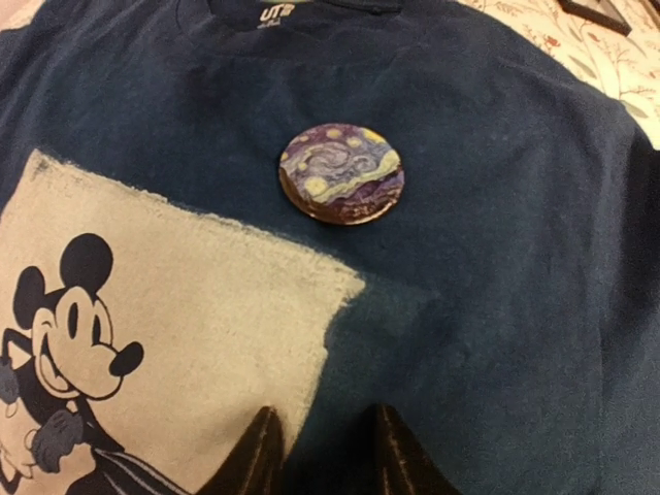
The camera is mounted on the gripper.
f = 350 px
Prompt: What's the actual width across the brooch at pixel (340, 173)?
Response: The brooch at pixel (340, 173): about 1.7 in.

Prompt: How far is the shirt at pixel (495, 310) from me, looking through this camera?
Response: The depth is 4.1 in.

